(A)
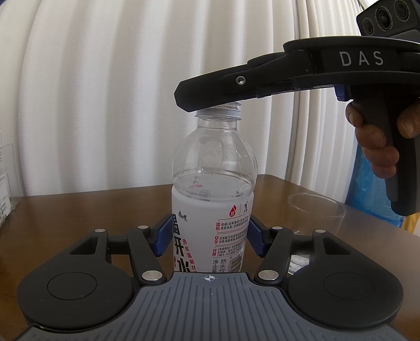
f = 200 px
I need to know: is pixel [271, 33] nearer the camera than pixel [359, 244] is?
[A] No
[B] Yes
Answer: A
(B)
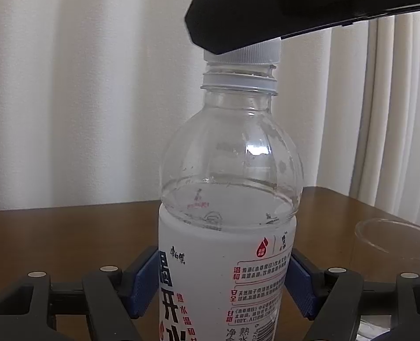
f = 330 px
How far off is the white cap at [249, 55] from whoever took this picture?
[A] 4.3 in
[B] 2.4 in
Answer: A
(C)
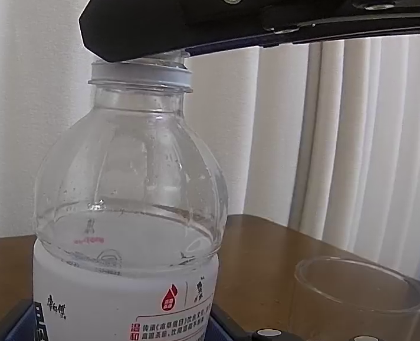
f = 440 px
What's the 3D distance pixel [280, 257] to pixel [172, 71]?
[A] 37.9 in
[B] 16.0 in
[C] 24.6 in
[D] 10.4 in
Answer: B
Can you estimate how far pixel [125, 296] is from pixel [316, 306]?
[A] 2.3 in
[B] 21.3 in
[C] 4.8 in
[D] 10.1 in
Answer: C
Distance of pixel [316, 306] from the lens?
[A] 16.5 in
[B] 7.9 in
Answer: B
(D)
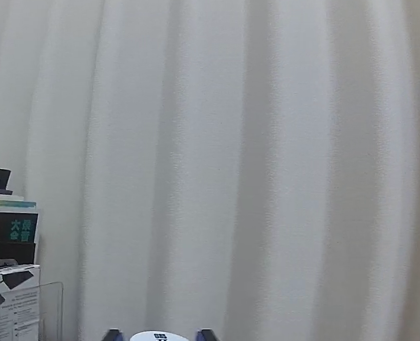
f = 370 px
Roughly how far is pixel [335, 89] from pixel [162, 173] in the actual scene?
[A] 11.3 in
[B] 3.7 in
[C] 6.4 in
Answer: A
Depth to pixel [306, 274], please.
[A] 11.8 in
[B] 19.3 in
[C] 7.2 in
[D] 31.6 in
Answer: B
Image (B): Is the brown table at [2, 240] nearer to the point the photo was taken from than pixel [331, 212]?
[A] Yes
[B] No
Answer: A
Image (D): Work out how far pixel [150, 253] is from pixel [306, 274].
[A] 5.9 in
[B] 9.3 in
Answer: B
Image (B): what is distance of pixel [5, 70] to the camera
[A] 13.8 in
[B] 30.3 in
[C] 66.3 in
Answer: A
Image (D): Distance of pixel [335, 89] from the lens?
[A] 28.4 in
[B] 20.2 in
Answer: B
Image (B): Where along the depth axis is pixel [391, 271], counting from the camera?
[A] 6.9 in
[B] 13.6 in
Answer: A
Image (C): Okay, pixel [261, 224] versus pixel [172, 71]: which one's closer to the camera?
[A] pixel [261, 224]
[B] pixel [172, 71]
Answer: B
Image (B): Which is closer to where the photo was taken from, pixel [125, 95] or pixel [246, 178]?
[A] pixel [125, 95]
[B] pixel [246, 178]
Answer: B
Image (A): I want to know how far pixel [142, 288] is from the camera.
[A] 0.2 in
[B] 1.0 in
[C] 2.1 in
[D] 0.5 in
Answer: C
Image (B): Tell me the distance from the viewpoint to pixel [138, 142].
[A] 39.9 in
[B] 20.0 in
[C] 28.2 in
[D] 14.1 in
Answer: B
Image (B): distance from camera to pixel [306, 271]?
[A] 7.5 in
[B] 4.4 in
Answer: B
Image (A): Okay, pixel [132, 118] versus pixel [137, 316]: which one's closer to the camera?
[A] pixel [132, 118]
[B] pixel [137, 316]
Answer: B
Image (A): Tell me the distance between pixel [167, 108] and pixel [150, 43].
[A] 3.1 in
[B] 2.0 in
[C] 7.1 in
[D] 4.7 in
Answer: C
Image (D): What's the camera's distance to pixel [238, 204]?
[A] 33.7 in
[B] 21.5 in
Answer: B
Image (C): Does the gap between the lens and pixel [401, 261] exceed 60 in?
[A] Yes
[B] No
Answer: B
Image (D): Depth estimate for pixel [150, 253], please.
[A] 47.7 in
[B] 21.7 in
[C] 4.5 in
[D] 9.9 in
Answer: B
